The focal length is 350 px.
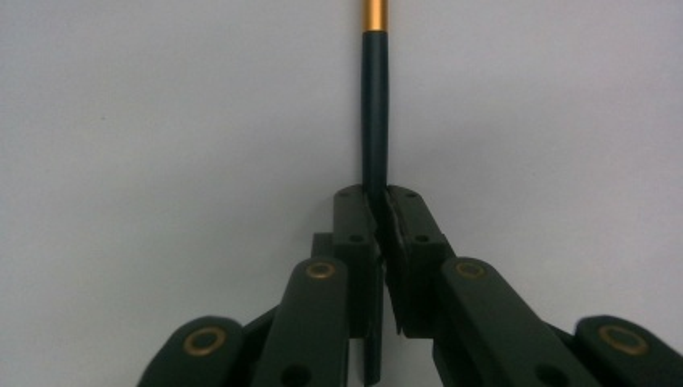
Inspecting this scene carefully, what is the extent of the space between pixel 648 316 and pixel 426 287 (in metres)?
0.110

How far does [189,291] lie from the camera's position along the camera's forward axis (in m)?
0.105

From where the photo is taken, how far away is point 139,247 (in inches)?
4.04

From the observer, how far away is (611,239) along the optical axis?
0.122 m

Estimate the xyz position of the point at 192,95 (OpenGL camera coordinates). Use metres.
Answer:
(-0.043, 0.028, -0.101)

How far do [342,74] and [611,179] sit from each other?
0.326ft

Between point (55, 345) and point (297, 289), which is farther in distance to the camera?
point (55, 345)

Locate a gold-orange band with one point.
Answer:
[374, 15]

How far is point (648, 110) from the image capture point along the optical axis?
0.119 m

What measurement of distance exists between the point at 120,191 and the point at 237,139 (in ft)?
0.121

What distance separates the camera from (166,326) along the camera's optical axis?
105 mm

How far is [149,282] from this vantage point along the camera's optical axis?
104 mm

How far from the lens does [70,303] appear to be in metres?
0.101

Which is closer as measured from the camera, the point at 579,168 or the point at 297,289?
the point at 297,289

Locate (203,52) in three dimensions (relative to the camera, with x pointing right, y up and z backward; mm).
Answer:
(-40, 41, -101)

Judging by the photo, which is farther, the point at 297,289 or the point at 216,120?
the point at 216,120

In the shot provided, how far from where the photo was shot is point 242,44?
0.335 feet

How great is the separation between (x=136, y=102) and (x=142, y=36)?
19mm
